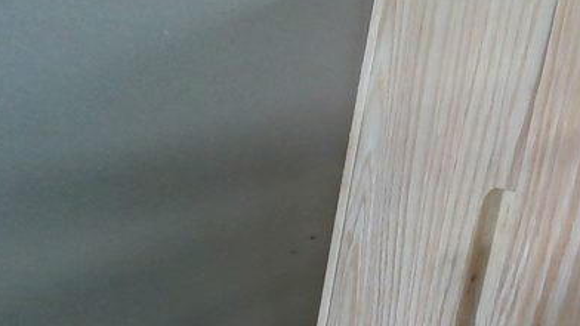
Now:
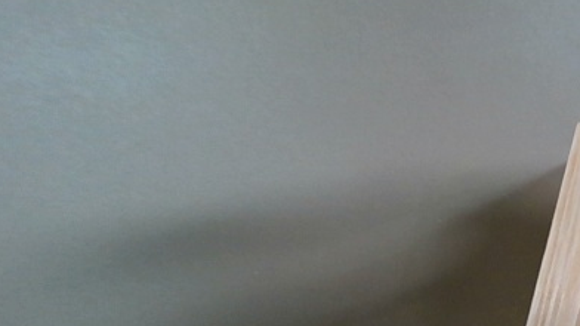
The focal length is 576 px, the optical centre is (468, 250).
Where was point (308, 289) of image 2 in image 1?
out of view
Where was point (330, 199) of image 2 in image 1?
out of view
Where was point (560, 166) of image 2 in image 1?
out of view
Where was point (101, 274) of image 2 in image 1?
out of view
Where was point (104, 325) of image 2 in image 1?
out of view
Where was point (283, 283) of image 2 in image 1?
out of view
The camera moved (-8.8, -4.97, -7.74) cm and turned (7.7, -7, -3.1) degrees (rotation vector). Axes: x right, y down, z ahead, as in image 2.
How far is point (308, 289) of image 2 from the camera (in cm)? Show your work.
In image 1: out of view, so can't triangulate
Estimated depth ≈ 35.3 cm
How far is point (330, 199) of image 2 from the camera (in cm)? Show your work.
In image 1: out of view, so can't triangulate
Estimated depth ≈ 34.8 cm
